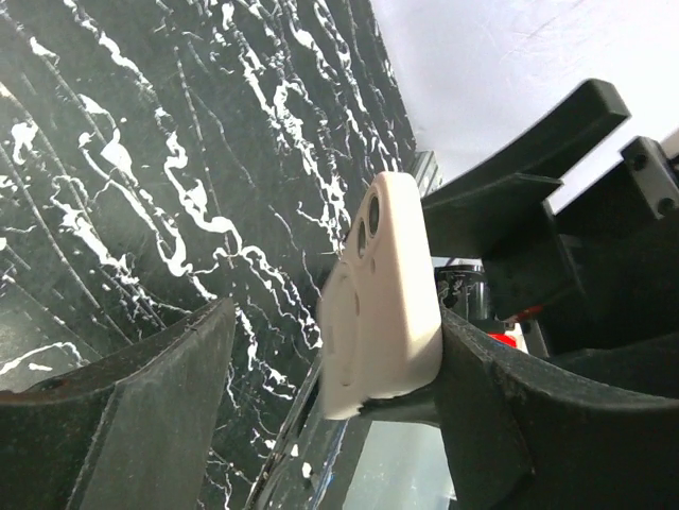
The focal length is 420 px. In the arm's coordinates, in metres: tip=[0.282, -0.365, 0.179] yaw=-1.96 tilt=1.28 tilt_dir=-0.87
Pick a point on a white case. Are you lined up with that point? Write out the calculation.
White case: pixel (387, 298)
Spot straight below the gripper: (326, 309)
Offset right in the picture ≈ -0.003 m
Offset up in the picture ≈ 0.003 m
Picture right, in the arm's axes = (cos(yaw), sin(yaw)) = (cos(-1.96), sin(-1.96)) = (-0.379, -0.925)
Picture up, in the arm's axes = (-sin(yaw), cos(yaw)) = (0.925, -0.379)
Move = offset right * picture right + offset up * picture up = -0.003 * (-0.379, -0.925) + 0.003 * (0.925, -0.379) = (0.004, 0.002) m
Goal = tip + move = (0.282, -0.365) + (0.004, 0.002) = (0.286, -0.363) m
Length of the move = sqrt(0.004^2 + 0.002^2) = 0.004 m
Lined up (within 0.02 m)? 0.004 < 0.02, so yes
